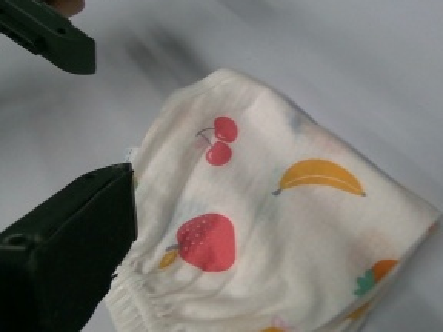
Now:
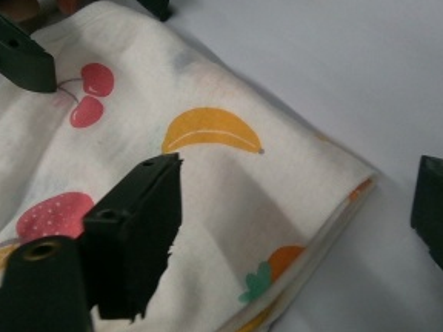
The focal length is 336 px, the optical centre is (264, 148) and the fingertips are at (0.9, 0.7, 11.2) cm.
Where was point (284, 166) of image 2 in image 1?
[382, 205]
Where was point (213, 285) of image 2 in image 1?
[331, 283]
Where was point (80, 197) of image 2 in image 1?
[218, 217]
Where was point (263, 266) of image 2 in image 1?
[368, 272]
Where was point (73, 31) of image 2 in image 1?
[207, 91]
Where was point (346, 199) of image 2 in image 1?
[427, 230]
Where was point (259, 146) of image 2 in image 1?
[361, 191]
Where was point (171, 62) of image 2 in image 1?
[289, 123]
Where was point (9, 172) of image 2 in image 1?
[168, 196]
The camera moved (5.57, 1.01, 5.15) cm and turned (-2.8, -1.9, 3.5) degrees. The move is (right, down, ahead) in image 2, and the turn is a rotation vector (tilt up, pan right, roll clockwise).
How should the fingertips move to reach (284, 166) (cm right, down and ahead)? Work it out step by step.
Match in image 1: (382, 205)
Lens distortion: small
With the camera's turn undone = (382, 205) rotated by (2.8, 1.9, -3.5) degrees = (397, 181)
Parallax in x = 397 - 284 = 113 px
Pixels from centre = 397 - 264 = 133 px
Depth = (focal length * move right - pixels from centre * move ahead) / parallax = (336 * 5.57 - 133 * 5.15) / 113 = (1871.52 - 684.95) / 113 = 1186.57 / 113 = 10.5 cm
Right of the camera = (x - centre x) * depth / focal length = (284 - 264) * 10.5 / 336 = 0.6 cm
Down from the camera = (y - centre y) * depth / focal length = (166 - 148) * 10.5 / 336 = 0.6 cm
Offset = (right, down, depth) - fingertips = (0.6, 0.6, 10.5) - (0.9, 0.7, 11.2) = (-0.3, -0.1, -0.7) cm
Is that point where the fingertips would close? yes
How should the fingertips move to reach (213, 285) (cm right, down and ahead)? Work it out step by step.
Match in image 1: (331, 283)
Lens distortion: small
With the camera's turn undone = (331, 283) rotated by (2.8, 1.9, -3.5) degrees = (349, 261)
Parallax in x = 349 - 213 = 136 px
Pixels from centre = 349 - 264 = 85 px
Depth = (focal length * move right - pixels from centre * move ahead) / parallax = (336 * 5.57 - 85 * 5.15) / 136 = (1871.52 - 437.75) / 136 = 1433.77 / 136 = 10.5 cm
Right of the camera = (x - centre x) * depth / focal length = (213 - 264) * 10.5 / 336 = -1.6 cm
Down from the camera = (y - centre y) * depth / focal length = (285 - 148) * 10.5 / 336 = 4.3 cm
Offset = (right, down, depth) - fingertips = (-1.6, 4.3, 10.5) - (0.9, 0.7, 11.2) = (-2.5, 3.6, -0.7) cm
Is that point where the fingertips would close? no
